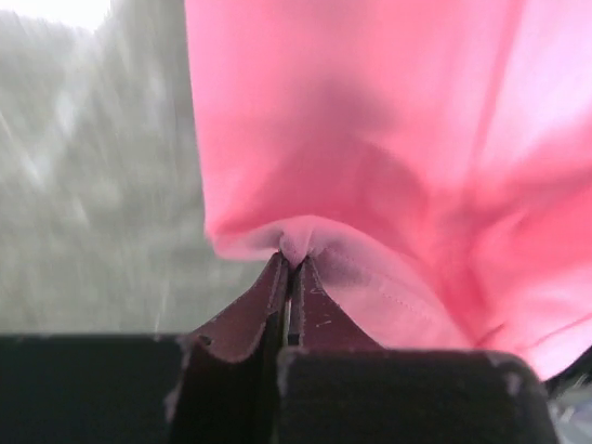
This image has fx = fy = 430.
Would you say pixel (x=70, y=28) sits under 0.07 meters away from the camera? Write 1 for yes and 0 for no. 0
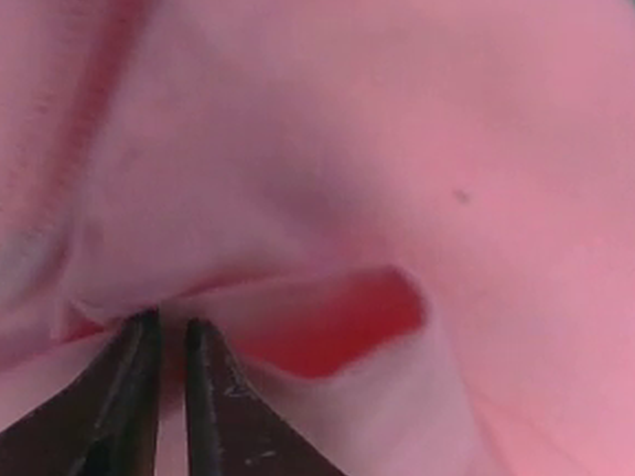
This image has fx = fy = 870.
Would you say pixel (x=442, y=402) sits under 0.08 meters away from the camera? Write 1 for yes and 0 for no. 0
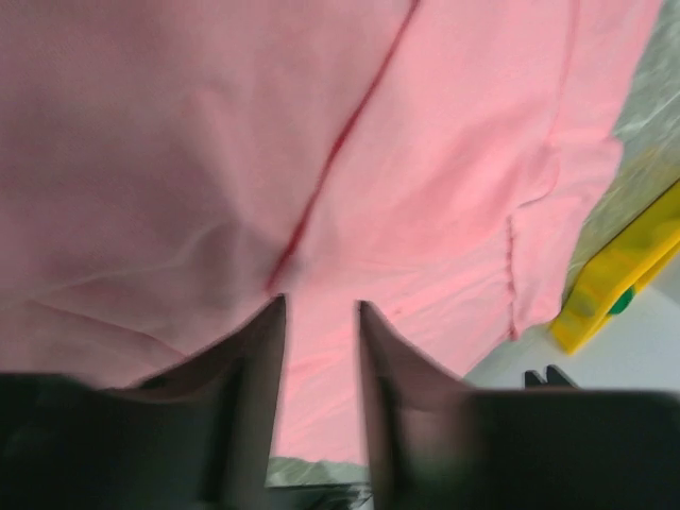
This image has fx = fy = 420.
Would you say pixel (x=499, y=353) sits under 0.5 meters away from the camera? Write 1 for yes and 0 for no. 0
